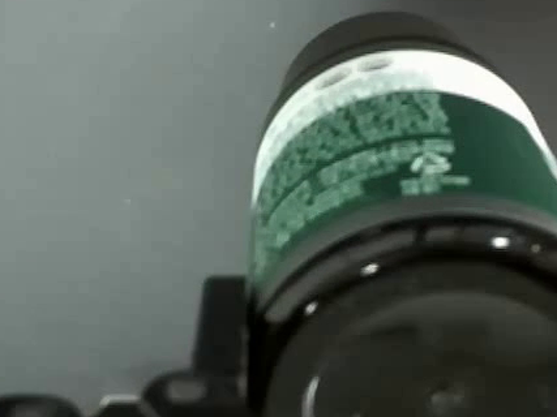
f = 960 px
Input: Estimate, in the real 3D scene, the distance from the spot at <286, 305> to the spot at <231, 42>.
Output: approx 25.3 cm
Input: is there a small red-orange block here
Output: No.
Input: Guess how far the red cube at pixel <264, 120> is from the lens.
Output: This image doesn't seem to have a red cube in it.
Input: Can you see a bottle?
Output: Yes.
Input: Distance of the spot at <346, 235> from the lens?
Output: Estimated at 13.6 cm.
